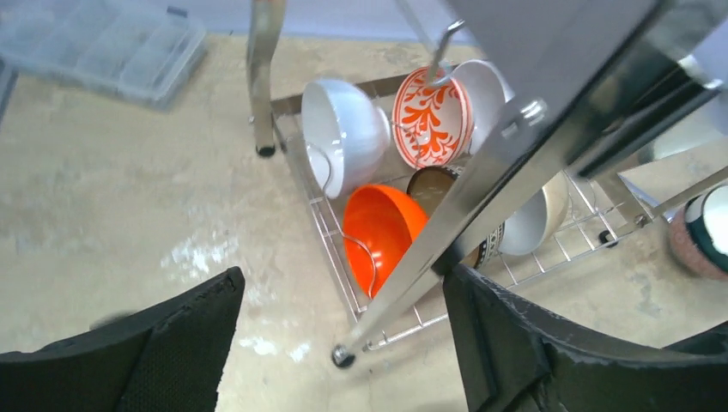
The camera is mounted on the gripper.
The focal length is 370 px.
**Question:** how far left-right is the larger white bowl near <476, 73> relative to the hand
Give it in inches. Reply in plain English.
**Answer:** The lateral move that lines the hand up with the larger white bowl near <476, 73> is 5.2 inches right.

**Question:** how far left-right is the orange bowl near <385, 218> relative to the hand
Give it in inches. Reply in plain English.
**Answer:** The lateral move that lines the hand up with the orange bowl near <385, 218> is 0.9 inches right.

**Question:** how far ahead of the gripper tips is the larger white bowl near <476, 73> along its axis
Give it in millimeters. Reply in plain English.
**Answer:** Looking down the gripper's axis, the fingertips are behind the larger white bowl near <476, 73> by 321 millimeters.

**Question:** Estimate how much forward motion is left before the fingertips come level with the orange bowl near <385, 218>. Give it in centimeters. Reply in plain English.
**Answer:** The remaining forward travel before the fingers are even with the orange bowl near <385, 218> is 14.5 centimeters.

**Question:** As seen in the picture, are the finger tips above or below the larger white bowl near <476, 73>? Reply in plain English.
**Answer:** The finger tips appear below the larger white bowl near <476, 73> in the picture.

